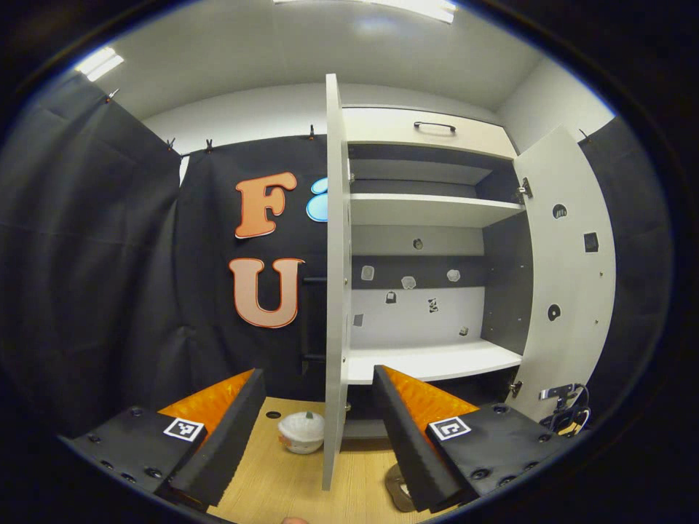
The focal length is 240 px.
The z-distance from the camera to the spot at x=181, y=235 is 82 centimeters.
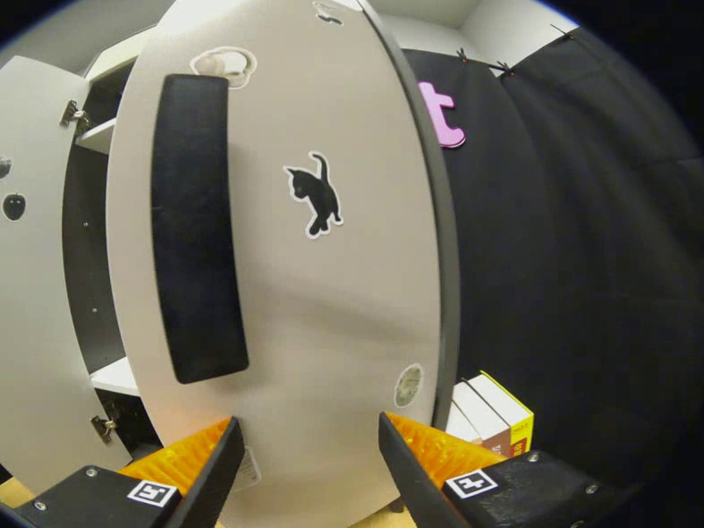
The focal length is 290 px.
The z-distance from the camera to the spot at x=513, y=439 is 26 centimeters.
